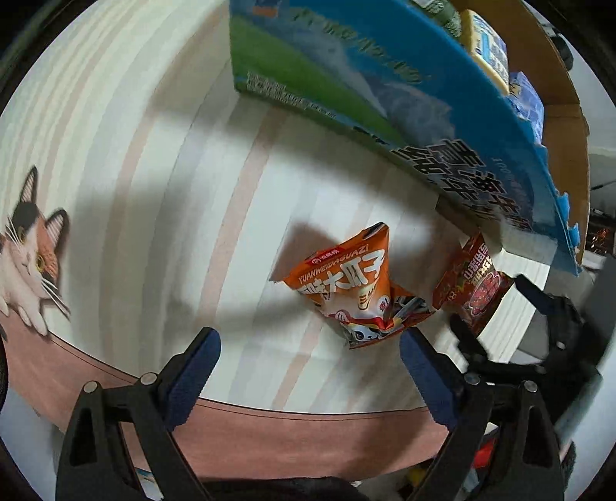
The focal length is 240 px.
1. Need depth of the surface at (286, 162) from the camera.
About 13.1 cm.
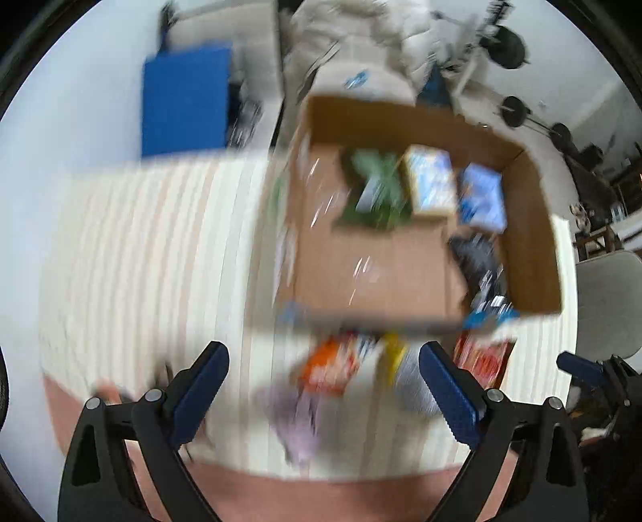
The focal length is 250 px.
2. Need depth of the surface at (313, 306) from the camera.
About 28.8 cm.
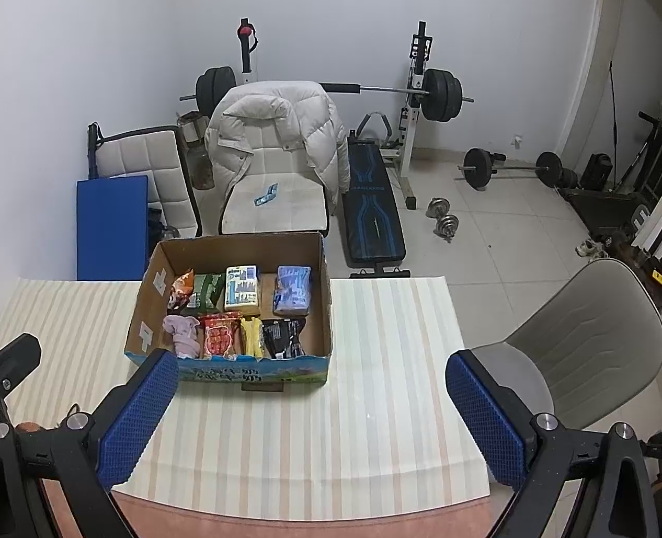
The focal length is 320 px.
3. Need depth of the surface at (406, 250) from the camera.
About 165.5 cm.
